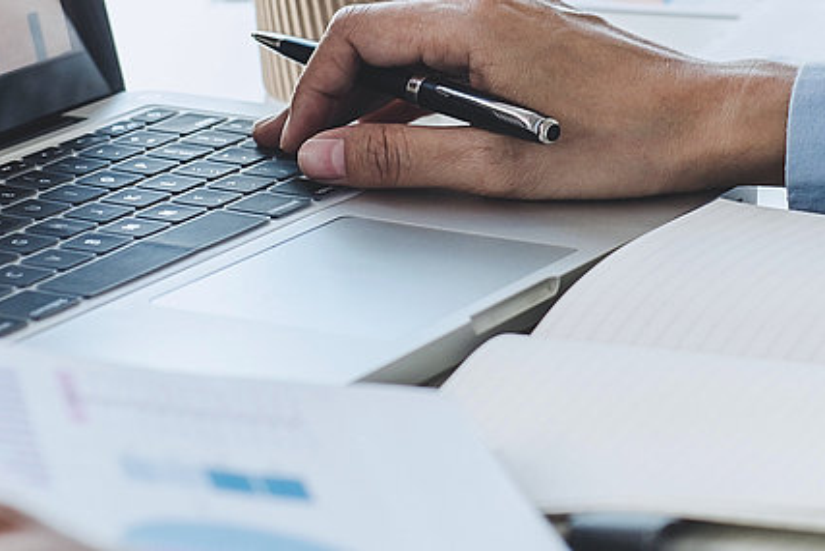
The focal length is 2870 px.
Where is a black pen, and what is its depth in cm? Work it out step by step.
Pixel: (435, 95)
Endpoints: (256, 35), (561, 136)
Apparent span = √((561 − 256)² + (136 − 35)²) = 321 px
True span ≈ 11.9 cm
Distance from the camera = focal length × true span ÷ apparent span = 2870 × 11.9 ÷ 321 = 106.4 cm
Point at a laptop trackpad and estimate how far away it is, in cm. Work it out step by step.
Pixel: (366, 277)
Endpoints: (153, 302), (568, 252)
Apparent span = √((568 − 153)² + (302 − 252)²) = 418 px
True span ≈ 13.8 cm
Distance from the camera = focal length × true span ÷ apparent span = 2870 × 13.8 ÷ 418 = 94.8 cm
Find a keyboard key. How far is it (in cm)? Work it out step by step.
Pixel: (116, 267)
Endpoints: (39, 287), (190, 248)
Apparent span = √((190 − 39)² + (287 − 248)²) = 156 px
True span ≈ 5.2 cm
Distance from the camera = focal length × true span ÷ apparent span = 2870 × 5.2 ÷ 156 = 95.7 cm
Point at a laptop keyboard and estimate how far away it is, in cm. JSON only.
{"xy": [35, 231], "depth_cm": 101.0}
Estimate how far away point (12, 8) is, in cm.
113.7
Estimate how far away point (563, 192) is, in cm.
103.7
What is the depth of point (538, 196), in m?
1.040
